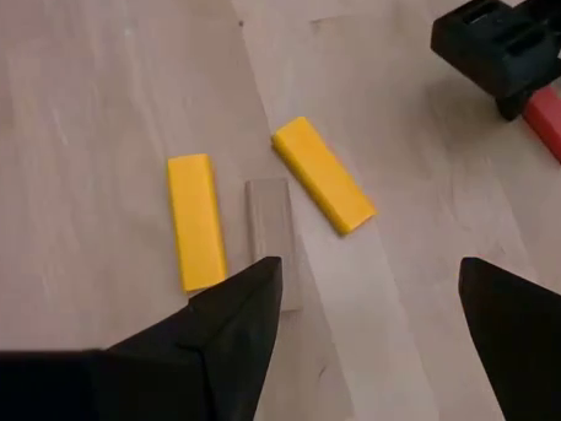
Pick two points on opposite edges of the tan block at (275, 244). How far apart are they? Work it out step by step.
Physical span ≈ 2.5 cm
Edges: (252, 248), (295, 242)
Span in pixels = √((295 - 252)² + (248 - 242)²) = 43 px
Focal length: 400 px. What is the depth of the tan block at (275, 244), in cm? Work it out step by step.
Depth = focal length × physical span / span in pixels = 400 × 2.5 / 43 = 23.3 cm
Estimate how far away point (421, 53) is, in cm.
28.1
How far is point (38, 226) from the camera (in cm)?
21.4
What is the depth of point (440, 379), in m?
0.230
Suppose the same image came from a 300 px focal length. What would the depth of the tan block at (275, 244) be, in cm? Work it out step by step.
Depth = focal length × physical span / span in pixels = 300 × 2.5 / 43 = 17.4 cm
